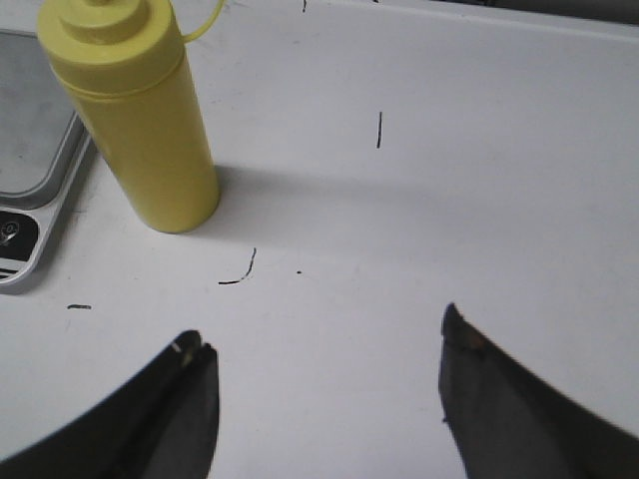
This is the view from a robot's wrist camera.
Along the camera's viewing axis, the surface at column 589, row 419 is 7 centimetres out.
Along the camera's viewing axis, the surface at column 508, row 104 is 44 centimetres out.
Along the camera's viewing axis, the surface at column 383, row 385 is 32 centimetres out.
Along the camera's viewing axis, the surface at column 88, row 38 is 22 centimetres out.
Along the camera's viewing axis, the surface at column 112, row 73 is 22 centimetres out.
